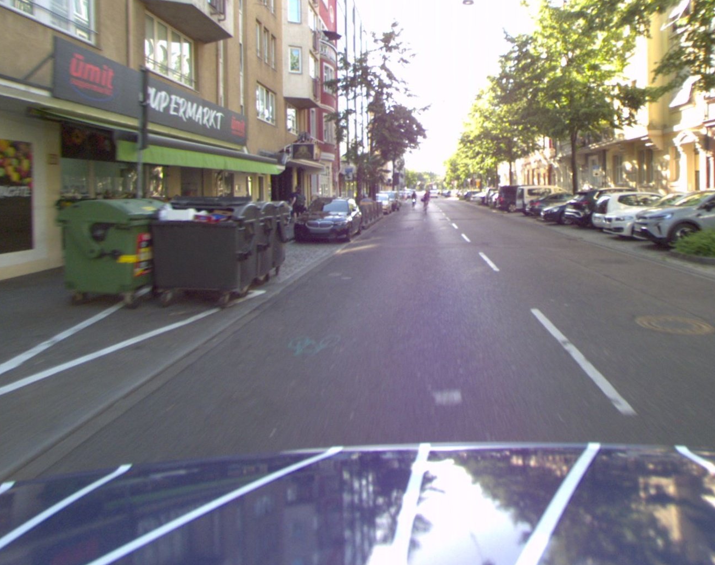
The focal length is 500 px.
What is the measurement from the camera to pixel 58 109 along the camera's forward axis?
893 centimetres

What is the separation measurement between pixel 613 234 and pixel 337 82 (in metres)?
21.9

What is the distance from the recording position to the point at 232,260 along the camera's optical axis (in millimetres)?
7150

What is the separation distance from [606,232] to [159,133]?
13063 millimetres

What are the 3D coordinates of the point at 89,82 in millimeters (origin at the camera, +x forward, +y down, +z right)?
(9414, -3703, -4832)

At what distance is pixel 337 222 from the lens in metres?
16.1

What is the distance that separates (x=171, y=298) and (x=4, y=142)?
500 cm

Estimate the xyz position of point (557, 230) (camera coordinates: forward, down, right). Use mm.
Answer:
(19913, -2148, 8477)

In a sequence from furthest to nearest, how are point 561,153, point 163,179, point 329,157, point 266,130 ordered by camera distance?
1. point 561,153
2. point 329,157
3. point 266,130
4. point 163,179

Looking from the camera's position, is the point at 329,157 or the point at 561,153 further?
the point at 561,153

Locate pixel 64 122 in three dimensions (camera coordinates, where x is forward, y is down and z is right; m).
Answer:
(9.71, -3.03, -5.33)

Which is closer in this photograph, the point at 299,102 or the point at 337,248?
the point at 337,248

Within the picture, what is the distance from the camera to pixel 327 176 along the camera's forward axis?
3748cm

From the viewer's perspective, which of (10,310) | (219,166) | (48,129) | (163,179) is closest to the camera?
(10,310)

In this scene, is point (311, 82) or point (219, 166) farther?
point (311, 82)

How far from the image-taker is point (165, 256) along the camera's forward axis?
7.19 meters

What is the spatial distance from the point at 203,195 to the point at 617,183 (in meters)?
25.5

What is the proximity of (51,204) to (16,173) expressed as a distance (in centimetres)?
103

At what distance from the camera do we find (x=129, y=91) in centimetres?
1060

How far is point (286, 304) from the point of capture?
27.2 feet

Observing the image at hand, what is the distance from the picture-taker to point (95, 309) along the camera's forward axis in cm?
801

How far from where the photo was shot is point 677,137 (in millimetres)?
21611

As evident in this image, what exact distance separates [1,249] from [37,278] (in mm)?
985
